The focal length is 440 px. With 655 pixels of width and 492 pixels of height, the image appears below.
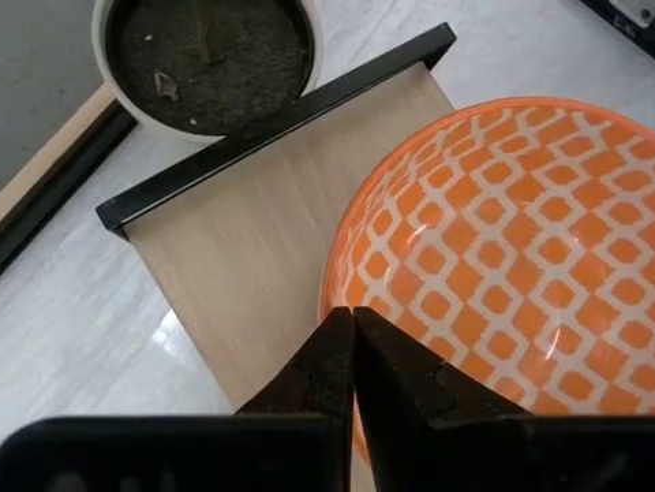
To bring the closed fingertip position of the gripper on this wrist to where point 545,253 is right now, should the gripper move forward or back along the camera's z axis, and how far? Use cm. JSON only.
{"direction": "forward", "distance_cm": 7.2}

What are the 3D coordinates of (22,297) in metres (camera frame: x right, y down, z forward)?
(-0.243, 0.041, 0.339)

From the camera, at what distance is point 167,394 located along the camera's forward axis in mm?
352

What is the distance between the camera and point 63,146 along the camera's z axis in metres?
0.34

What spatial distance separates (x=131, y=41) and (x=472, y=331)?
250 mm

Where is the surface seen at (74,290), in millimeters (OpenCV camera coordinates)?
(-206, 36, 348)

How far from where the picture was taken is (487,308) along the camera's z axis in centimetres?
18.7

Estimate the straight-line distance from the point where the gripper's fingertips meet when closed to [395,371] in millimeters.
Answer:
39

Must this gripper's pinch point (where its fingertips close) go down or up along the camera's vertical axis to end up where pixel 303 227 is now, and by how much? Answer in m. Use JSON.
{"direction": "up", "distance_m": 0.030}

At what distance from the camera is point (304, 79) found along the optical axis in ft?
0.86

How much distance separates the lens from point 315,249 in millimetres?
236

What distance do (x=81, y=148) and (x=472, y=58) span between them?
37.9 centimetres

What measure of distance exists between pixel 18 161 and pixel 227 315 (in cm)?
27.1

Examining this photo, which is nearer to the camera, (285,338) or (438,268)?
(438,268)

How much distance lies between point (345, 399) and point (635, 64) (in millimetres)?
579

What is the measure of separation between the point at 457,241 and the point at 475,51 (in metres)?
0.35

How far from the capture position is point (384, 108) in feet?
0.84

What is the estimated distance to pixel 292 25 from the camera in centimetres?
27.8

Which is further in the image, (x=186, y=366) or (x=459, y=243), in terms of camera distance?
(x=186, y=366)

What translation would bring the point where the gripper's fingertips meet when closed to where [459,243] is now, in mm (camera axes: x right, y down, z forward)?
(49, -21, 75)

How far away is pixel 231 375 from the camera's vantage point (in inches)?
8.60

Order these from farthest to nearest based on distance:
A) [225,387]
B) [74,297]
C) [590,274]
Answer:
[74,297] → [225,387] → [590,274]

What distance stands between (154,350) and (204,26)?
0.25m

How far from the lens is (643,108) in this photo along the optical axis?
0.48 m

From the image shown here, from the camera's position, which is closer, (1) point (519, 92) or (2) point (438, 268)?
(2) point (438, 268)

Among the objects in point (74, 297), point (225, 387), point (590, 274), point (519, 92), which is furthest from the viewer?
point (519, 92)

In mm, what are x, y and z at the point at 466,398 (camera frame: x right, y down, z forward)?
(20, 22, 63)
